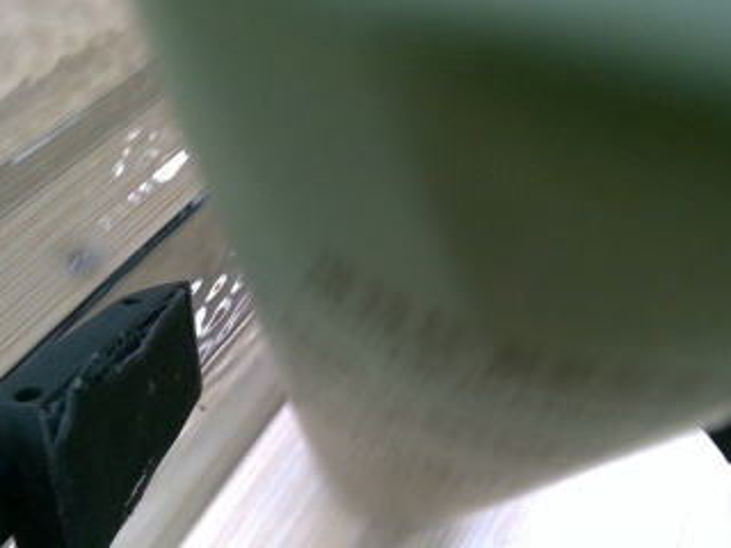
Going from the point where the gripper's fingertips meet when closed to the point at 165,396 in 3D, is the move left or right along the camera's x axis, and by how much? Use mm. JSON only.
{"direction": "left", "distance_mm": 49}

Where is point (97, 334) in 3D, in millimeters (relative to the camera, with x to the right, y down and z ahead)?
(-40, 9, 75)

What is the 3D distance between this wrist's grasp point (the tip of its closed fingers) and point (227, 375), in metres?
0.11

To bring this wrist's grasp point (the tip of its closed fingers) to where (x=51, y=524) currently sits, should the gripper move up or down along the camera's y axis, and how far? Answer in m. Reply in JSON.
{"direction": "down", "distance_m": 0.022}

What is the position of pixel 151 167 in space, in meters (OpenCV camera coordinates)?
(-0.104, -0.052, 0.247)

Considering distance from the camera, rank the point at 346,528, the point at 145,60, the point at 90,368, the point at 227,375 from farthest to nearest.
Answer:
1. the point at 145,60
2. the point at 227,375
3. the point at 346,528
4. the point at 90,368

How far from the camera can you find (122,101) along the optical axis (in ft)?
0.88

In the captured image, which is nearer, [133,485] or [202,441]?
[133,485]

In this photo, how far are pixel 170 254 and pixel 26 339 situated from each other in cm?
6.3

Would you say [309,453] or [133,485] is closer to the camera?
[133,485]

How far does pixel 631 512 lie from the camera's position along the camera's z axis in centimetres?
17.1

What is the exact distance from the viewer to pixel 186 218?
0.23 metres

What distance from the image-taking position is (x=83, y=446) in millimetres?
64

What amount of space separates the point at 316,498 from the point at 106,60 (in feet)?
0.78

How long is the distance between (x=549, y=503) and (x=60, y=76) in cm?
28.7

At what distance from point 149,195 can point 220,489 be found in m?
0.14

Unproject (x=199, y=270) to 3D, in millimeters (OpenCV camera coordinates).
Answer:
(-72, -2, 220)

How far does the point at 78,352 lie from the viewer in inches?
2.77

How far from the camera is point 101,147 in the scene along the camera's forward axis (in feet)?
0.83

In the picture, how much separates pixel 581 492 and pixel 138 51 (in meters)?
0.30

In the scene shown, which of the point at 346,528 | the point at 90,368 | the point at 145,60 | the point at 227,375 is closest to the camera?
the point at 90,368

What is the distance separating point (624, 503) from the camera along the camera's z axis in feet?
0.57

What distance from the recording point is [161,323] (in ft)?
0.27

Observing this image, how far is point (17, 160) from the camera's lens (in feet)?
0.80

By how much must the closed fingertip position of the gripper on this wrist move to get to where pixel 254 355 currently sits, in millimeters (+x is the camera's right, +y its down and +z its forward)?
(-60, 25, 88)
